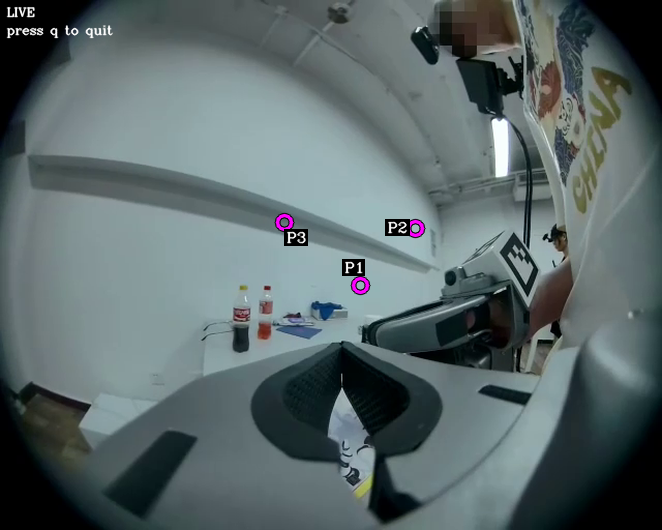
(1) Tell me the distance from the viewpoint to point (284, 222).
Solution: The camera is 108cm from point (284, 222).
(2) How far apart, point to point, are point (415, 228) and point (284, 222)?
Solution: About 199cm, straight-line.
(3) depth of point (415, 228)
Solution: 224cm.
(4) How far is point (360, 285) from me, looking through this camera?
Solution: It's about 159cm away.
